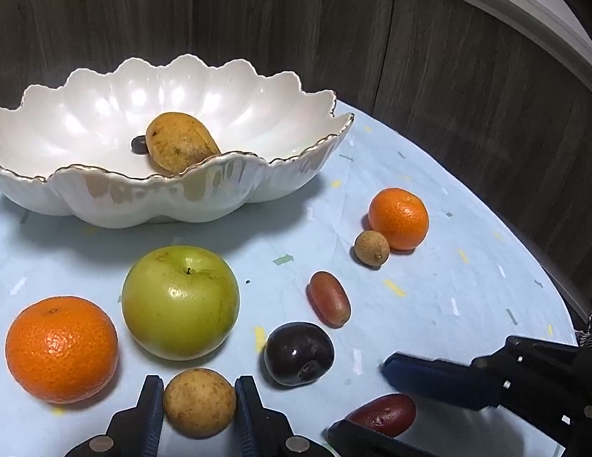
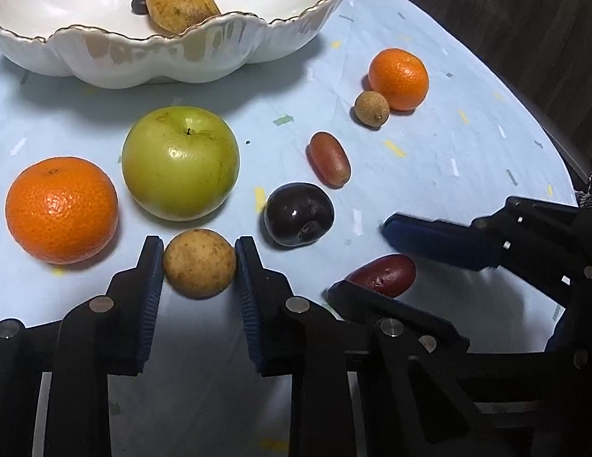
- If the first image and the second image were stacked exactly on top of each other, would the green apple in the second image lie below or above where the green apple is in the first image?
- Above
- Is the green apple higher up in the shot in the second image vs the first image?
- Yes
